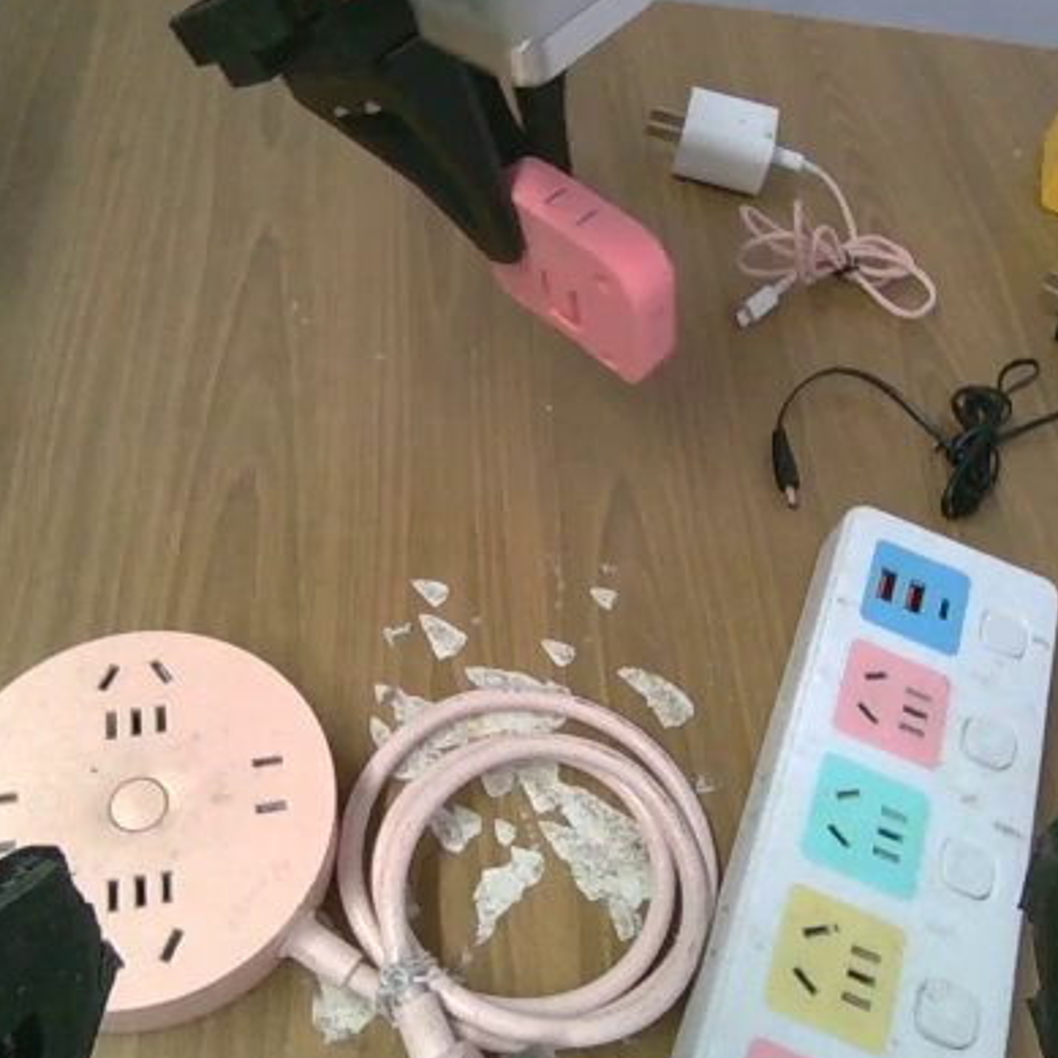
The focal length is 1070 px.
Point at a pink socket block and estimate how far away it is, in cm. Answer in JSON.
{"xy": [594, 273], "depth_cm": 30.0}
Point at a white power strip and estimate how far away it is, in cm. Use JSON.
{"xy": [841, 1043], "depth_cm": 26.9}
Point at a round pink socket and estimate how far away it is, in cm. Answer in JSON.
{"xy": [159, 757], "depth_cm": 28.0}
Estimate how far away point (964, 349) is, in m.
0.465
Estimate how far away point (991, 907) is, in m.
0.296
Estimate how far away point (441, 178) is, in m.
0.308
